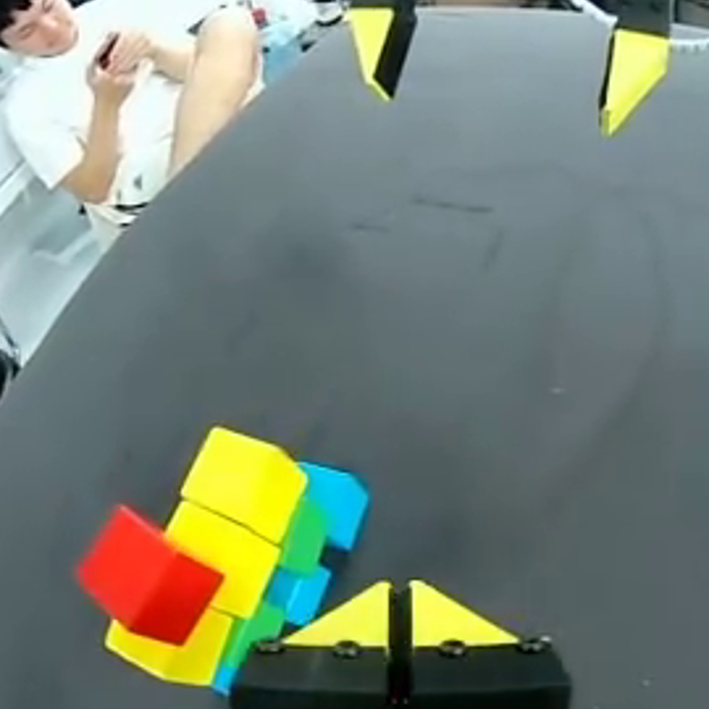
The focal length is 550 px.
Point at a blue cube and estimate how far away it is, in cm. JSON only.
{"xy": [334, 492], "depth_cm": 24.5}
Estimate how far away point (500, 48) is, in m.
0.486
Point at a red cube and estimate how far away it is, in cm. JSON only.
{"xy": [143, 579], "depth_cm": 14.2}
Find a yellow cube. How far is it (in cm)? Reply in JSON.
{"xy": [242, 479], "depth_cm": 18.7}
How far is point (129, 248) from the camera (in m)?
0.446
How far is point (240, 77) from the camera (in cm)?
91.2
